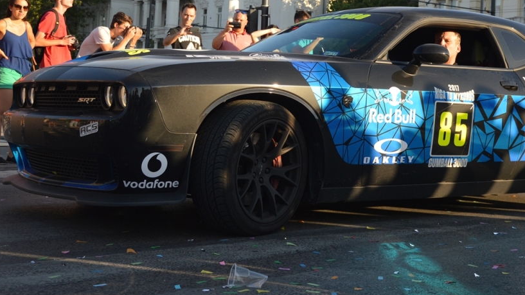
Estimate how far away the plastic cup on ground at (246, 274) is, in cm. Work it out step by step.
Opposite edges: (230, 269), (264, 282)
Physical span ≈ 16.1 cm
Apparent span = √((264 - 230)² + (282 - 269)²) = 36 px
Focal length ≈ 820 px
Depth = focal length × physical span / apparent span = 820 × 16.1 / 36 = 366.7 cm
